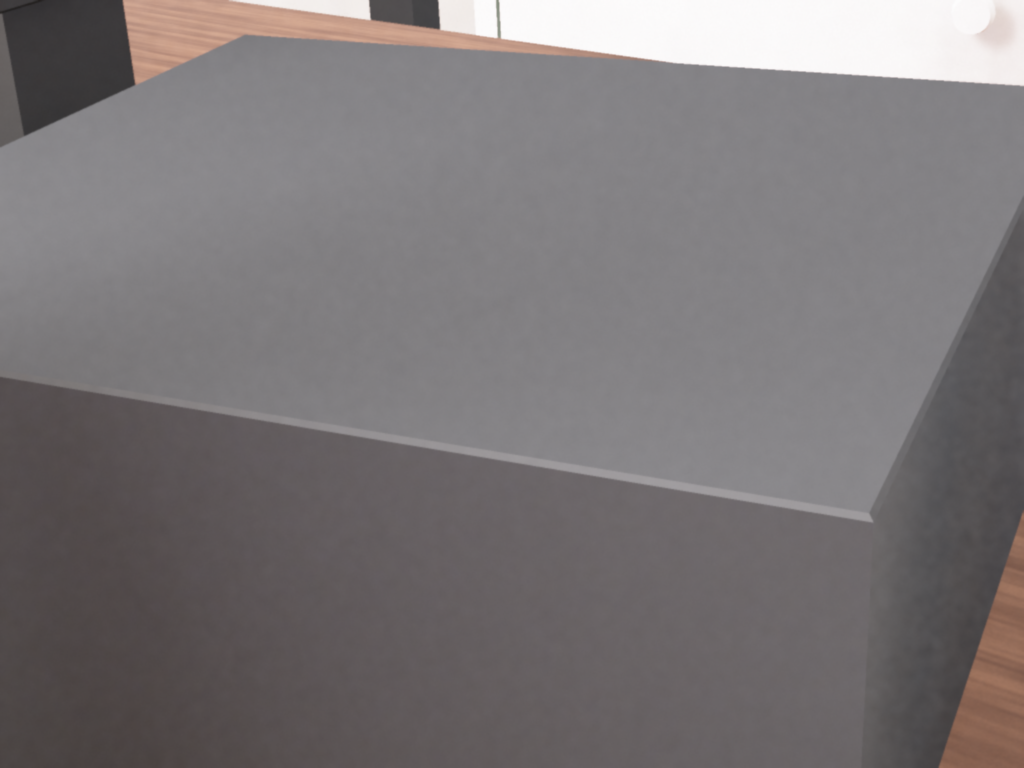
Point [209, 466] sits 259 millimeters from the camera.
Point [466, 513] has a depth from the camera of 243 millimeters.
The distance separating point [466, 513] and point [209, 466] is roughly 44 millimeters.
